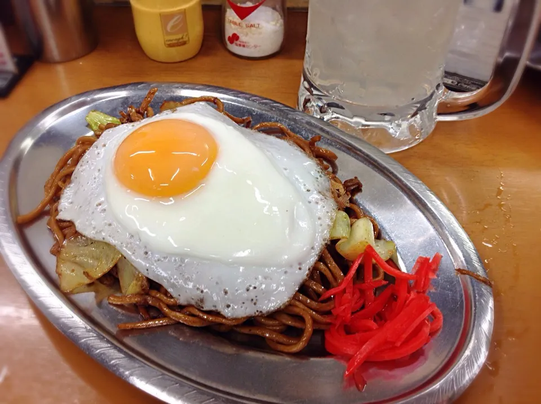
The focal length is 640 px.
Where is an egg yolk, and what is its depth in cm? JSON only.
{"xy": [165, 158], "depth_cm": 25.8}
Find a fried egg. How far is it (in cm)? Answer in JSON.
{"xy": [204, 207], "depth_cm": 25.2}
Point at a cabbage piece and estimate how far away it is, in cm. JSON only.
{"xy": [84, 262], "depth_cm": 25.5}
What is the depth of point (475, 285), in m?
0.252
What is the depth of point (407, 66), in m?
0.306
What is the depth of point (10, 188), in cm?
27.9
